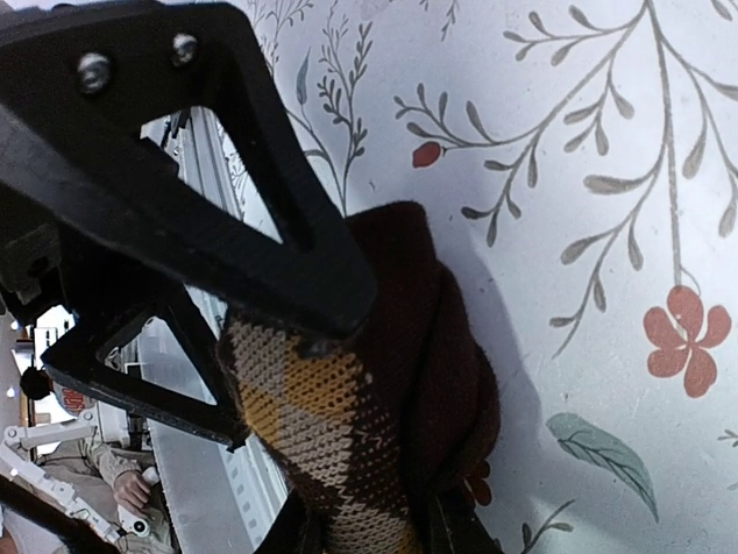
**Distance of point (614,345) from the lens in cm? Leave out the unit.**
6.5

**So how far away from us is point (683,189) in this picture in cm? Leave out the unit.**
5.4

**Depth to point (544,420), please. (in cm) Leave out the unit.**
7.5

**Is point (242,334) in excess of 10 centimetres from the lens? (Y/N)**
N.

